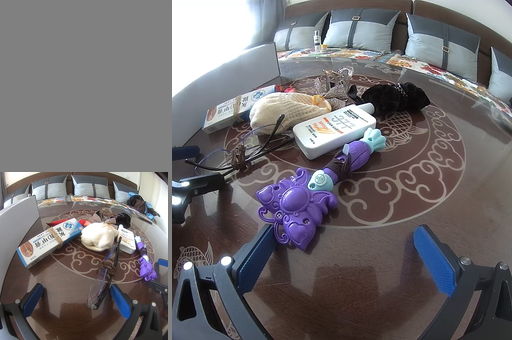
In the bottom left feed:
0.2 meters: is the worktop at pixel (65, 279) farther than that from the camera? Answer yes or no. No.
